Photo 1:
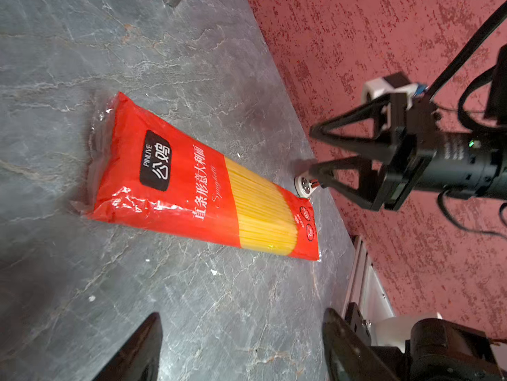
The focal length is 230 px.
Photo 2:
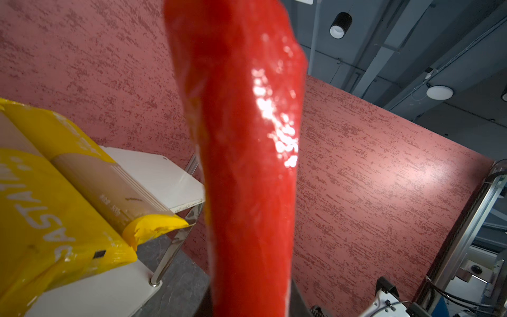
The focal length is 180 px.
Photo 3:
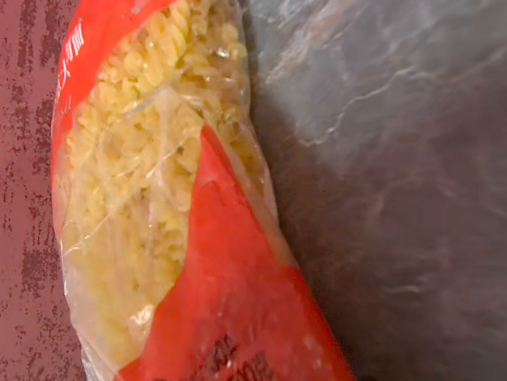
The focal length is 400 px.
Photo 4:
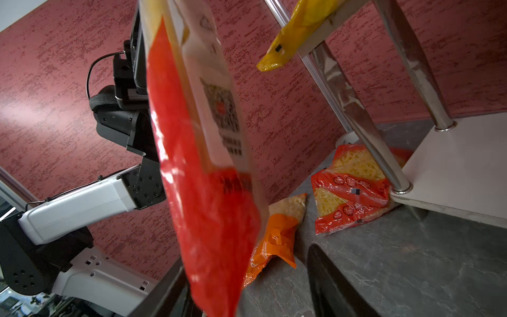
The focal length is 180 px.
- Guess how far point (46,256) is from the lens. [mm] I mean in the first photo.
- approximately 120 millimeters
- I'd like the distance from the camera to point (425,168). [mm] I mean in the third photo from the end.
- approximately 680 millimeters
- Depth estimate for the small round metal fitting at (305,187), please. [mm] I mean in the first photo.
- approximately 403 millimeters
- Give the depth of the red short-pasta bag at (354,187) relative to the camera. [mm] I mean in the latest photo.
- approximately 353 millimeters
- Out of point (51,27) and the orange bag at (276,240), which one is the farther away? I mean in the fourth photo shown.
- point (51,27)
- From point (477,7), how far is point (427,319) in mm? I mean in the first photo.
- approximately 464 millimeters
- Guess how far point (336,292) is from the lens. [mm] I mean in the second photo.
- approximately 692 millimeters
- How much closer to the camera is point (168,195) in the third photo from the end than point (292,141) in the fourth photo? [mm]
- 398 millimeters
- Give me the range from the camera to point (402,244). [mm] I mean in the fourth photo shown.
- approximately 303 millimeters
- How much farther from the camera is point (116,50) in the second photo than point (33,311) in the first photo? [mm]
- 276 millimeters
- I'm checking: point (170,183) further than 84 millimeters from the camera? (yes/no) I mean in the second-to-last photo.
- yes
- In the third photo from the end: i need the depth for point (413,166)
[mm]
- approximately 688 millimeters
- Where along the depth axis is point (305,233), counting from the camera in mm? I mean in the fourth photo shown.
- approximately 475 millimeters
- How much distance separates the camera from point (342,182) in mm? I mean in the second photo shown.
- approximately 736 millimeters
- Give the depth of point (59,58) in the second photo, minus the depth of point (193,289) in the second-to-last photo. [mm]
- 210 millimeters
